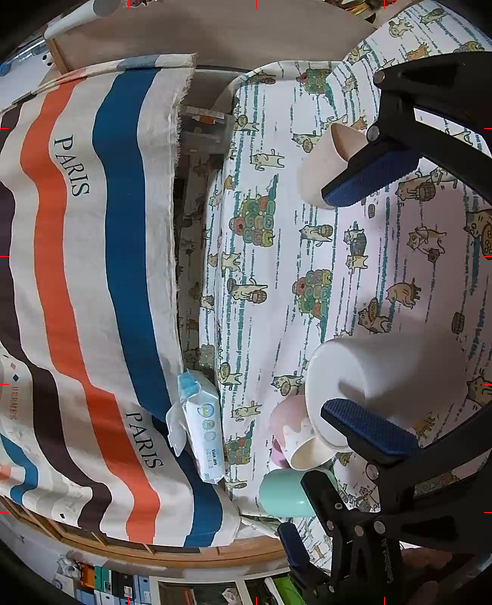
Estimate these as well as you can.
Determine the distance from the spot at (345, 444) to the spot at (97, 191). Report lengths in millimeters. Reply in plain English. Close to 431 millimeters.
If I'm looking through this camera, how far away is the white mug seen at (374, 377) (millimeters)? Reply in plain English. 107 millimeters from the camera.
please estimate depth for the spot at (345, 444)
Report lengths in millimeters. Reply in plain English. Depth: 113 millimeters.
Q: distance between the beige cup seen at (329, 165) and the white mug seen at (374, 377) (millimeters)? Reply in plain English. Somewhere around 216 millimeters.
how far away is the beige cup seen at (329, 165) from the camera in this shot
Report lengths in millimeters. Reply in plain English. Somewhere near 212 millimeters.
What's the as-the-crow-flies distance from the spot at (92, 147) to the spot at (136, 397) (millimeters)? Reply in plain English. They're about 409 millimeters apart.
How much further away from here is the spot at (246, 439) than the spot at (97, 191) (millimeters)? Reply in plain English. Something like 99 millimeters.
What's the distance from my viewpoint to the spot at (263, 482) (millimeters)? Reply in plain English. It's about 286 millimeters away.
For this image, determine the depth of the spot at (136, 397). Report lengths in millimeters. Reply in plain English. Estimated at 355 millimeters.
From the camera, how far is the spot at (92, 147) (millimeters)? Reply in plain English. Roughly 197 millimeters.
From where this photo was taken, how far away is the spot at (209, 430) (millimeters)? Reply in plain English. The camera is 336 millimeters from the spot at (209, 430).
